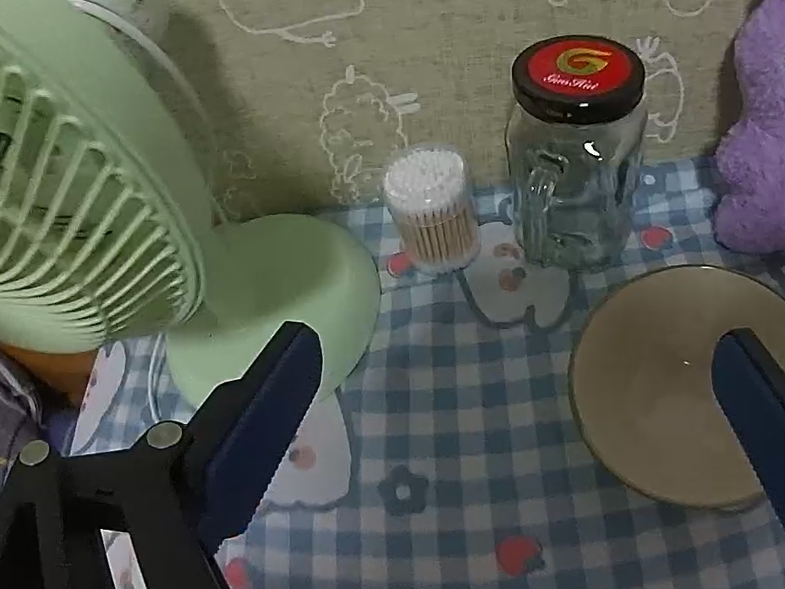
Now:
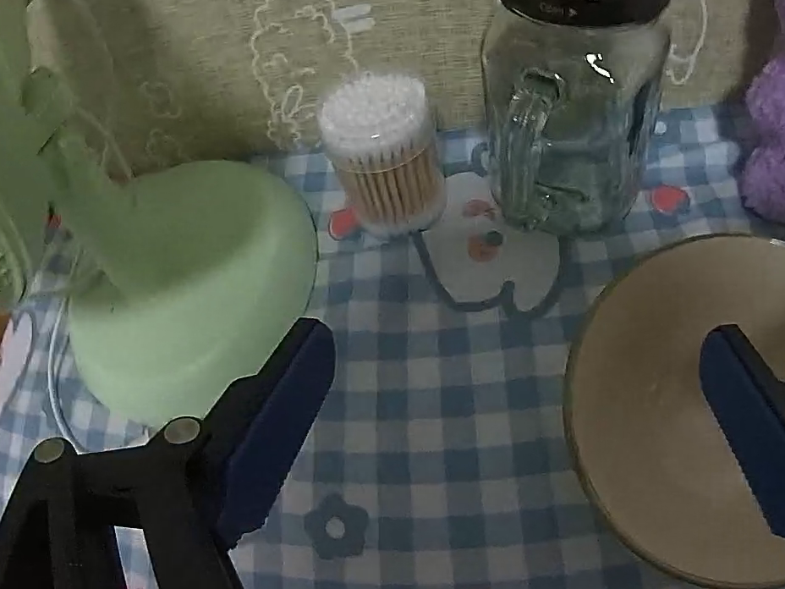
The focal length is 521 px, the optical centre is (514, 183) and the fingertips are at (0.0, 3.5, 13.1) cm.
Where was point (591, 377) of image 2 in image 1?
[589, 371]
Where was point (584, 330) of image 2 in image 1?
[580, 337]
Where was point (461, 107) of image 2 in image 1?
[488, 169]
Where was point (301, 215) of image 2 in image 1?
[364, 257]
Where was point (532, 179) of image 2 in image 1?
[546, 229]
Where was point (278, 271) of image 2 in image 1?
[349, 302]
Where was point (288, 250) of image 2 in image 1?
[356, 286]
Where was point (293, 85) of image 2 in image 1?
[354, 154]
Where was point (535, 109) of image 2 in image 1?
[547, 180]
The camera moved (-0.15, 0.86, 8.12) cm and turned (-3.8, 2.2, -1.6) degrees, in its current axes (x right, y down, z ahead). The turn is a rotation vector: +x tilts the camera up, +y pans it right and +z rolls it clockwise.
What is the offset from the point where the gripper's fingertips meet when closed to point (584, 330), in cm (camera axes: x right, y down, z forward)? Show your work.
Same point in image 1: (580, 337)
Lens distortion: too large to triangulate
Depth: about 16.0 cm
Right of the camera: about 2.2 cm
Down from the camera: about 4.7 cm
Offset = (right, down, depth) - fingertips = (2.2, 4.7, 16.0) - (0.0, 3.5, 13.1) = (2.2, 1.2, 2.9) cm
Is that point where the fingertips would close? no
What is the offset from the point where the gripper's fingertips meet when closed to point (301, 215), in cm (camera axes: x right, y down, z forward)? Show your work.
Same point in image 1: (364, 257)
Lens distortion: too large to triangulate
Depth: about 27.3 cm
Right of the camera: about -11.9 cm
Down from the camera: about 1.8 cm
Offset = (right, down, depth) - fingertips = (-11.9, 1.8, 27.3) - (0.0, 3.5, 13.1) = (-11.9, -1.7, 14.2) cm
Is that point where the fingertips would close? no
